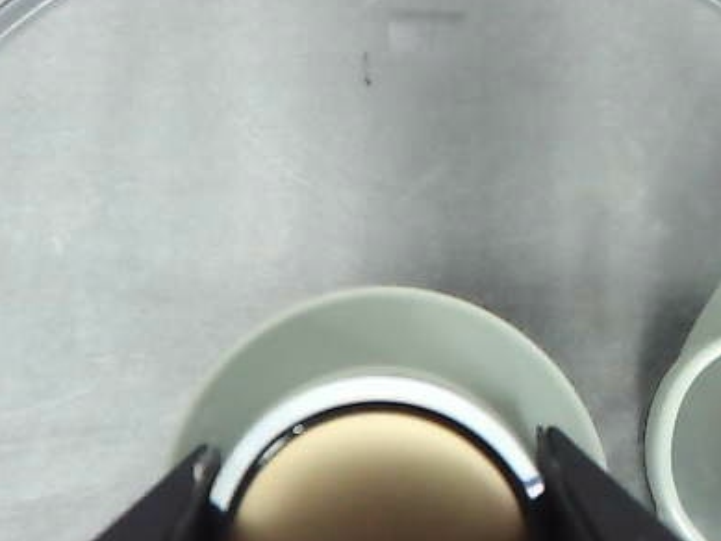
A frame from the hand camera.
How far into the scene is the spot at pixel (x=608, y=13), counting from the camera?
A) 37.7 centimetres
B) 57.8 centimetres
A
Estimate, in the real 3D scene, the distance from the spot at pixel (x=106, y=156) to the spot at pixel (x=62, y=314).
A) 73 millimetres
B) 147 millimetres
A
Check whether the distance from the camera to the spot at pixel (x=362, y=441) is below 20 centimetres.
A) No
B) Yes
B
